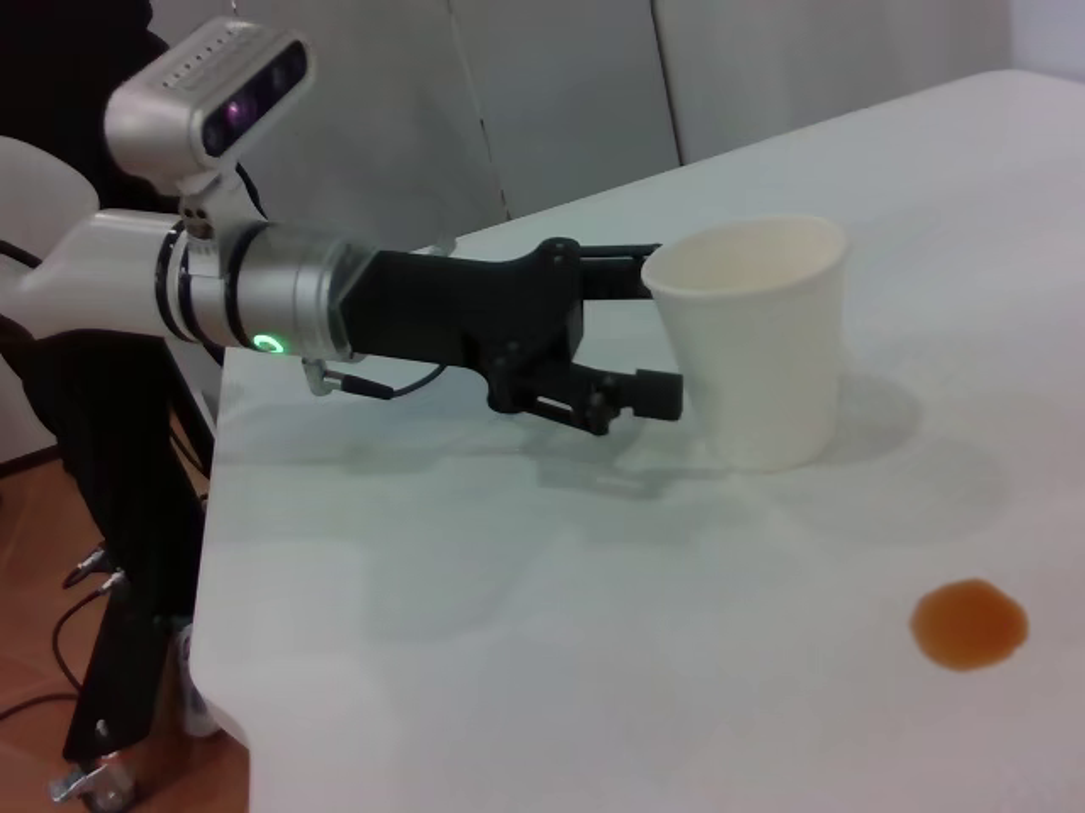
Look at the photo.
Input: Could you tell me whether the white paper cup would fit into a gap 140 mm wide? (Y/N)
Output: Y
Input: Depth reading at the white paper cup, in mm?
Output: 363 mm
Input: What is the true length of the white paper cup, not its size in pixels, in mm?
Output: 98 mm
